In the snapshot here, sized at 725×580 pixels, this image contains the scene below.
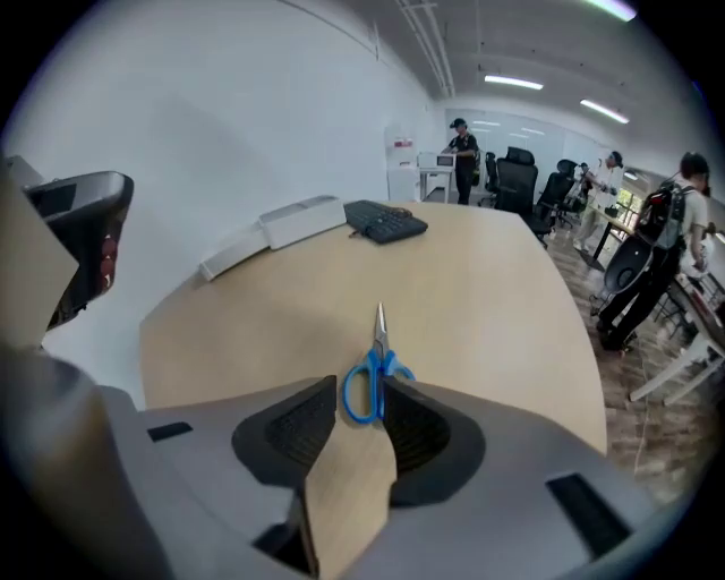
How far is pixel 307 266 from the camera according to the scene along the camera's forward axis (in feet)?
1.171

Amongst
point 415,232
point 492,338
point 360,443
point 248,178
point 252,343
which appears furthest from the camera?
point 248,178

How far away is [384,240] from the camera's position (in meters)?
0.379

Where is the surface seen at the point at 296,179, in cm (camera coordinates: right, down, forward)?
(-33.8, -59.2, 75.2)

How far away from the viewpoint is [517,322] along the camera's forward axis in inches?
7.28

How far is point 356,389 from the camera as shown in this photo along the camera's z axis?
0.524 feet

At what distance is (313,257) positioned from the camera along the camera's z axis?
1.265 feet

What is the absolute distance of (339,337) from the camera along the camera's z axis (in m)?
0.212

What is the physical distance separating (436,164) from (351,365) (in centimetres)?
317.4

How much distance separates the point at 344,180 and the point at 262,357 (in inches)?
48.89

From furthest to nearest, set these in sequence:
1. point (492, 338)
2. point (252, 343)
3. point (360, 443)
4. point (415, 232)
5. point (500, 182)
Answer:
point (500, 182) > point (415, 232) > point (252, 343) > point (492, 338) > point (360, 443)

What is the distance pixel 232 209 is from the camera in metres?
0.541

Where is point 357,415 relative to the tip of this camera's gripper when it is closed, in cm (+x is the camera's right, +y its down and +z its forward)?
(0.3, 5.9, 3.4)

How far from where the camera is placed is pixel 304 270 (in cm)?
34.8

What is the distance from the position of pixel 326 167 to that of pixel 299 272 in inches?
36.36

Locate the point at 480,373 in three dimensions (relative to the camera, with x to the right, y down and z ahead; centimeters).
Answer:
(12.5, 8.3, 15.0)

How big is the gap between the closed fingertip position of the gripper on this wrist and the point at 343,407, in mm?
69

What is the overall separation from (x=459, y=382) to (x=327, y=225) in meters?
0.506

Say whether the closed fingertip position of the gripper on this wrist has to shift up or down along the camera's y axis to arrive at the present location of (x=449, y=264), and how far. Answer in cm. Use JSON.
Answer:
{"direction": "up", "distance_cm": 10.9}

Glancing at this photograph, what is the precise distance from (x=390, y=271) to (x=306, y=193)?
821 mm

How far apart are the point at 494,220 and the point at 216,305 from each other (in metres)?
0.811

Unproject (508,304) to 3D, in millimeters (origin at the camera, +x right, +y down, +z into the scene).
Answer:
(218, 14, 210)

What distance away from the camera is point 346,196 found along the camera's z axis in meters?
1.133

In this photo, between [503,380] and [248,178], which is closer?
[503,380]

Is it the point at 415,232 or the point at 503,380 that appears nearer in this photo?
the point at 503,380

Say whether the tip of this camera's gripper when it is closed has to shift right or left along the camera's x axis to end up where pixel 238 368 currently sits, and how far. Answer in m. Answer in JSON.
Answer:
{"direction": "left", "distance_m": 0.157}
